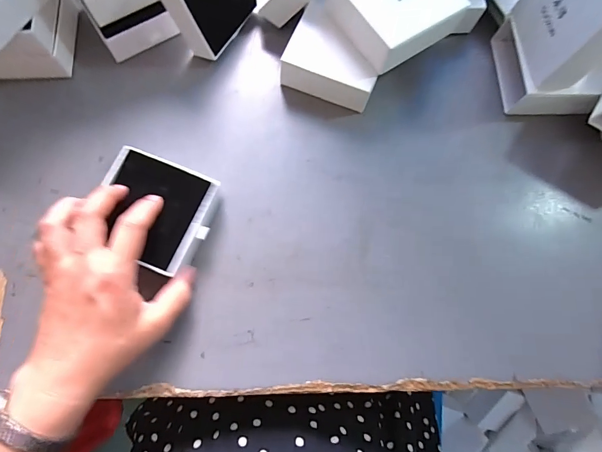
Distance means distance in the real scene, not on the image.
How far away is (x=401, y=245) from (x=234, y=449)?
23.4 centimetres

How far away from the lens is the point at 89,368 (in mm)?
244

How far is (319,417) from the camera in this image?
1.196 ft

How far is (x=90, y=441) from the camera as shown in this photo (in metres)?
0.818

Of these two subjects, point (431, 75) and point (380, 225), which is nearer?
point (380, 225)

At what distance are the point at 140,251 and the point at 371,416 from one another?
0.307 meters

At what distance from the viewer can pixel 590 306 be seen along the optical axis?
0.338 m

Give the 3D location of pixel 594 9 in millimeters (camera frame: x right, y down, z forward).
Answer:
(224, -165, 281)

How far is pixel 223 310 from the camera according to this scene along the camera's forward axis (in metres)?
0.319

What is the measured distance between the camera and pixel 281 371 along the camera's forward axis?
313 millimetres

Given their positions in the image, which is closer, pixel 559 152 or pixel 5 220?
pixel 5 220

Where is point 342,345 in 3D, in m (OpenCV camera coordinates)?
(0.035, 0.103, 0.321)

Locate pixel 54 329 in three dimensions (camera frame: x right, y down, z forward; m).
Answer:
(-0.166, 0.069, 0.245)

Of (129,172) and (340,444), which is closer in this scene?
(129,172)

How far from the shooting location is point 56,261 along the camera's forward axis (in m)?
0.258

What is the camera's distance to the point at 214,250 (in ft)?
1.082

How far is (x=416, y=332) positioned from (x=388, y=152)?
0.172 m

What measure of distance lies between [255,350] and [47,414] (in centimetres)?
14.8

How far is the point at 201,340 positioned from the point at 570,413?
0.754 m

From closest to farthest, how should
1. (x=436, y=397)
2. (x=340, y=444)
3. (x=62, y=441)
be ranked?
1. (x=62, y=441)
2. (x=340, y=444)
3. (x=436, y=397)

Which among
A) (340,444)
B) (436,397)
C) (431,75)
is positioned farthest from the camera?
(436,397)

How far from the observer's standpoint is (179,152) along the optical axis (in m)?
0.346

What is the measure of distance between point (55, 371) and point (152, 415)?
204 mm
